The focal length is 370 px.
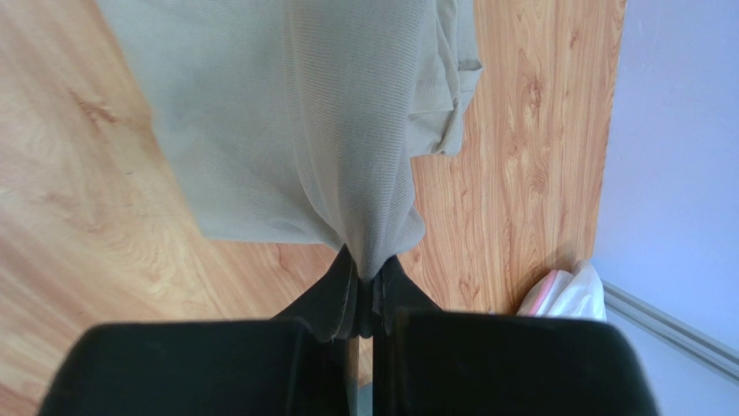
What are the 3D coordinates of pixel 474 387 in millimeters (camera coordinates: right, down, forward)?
(9, 15, 30)

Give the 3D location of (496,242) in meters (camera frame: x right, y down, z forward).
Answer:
(0.163, 0.045, 0.459)

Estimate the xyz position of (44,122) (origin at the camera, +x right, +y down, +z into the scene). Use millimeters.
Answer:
(-163, -43, 187)

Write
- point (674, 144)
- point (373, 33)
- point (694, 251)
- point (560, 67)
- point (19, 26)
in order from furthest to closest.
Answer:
point (694, 251) > point (674, 144) > point (560, 67) > point (19, 26) > point (373, 33)

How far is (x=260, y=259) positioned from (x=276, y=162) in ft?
0.282

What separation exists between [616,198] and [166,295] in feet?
1.937

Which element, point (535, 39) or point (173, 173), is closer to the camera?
point (173, 173)

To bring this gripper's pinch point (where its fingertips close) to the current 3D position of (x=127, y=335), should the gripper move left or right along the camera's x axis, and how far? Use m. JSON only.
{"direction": "left", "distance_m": 0.020}

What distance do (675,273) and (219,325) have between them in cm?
67.9

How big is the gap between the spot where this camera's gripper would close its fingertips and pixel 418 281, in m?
0.273

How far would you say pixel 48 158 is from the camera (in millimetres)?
194

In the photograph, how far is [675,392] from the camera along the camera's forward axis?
536mm

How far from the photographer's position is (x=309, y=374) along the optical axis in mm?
45

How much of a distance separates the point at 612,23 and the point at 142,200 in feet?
1.616

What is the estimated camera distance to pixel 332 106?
0.387ft

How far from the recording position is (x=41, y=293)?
21.7 centimetres

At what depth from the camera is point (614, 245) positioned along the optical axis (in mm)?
592

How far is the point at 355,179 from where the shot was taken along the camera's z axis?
0.395ft

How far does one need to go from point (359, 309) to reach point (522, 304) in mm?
516

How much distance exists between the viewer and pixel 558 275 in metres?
0.533

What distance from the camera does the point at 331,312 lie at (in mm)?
79

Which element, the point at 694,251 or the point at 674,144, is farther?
the point at 694,251

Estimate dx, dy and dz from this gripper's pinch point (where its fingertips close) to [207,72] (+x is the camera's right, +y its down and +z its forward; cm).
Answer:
(-9.0, -9.4, 6.3)

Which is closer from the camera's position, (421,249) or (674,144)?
(421,249)

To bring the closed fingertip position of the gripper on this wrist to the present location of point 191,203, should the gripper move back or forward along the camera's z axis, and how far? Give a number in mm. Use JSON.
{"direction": "forward", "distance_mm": 90}

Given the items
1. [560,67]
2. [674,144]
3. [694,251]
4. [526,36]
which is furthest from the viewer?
[694,251]
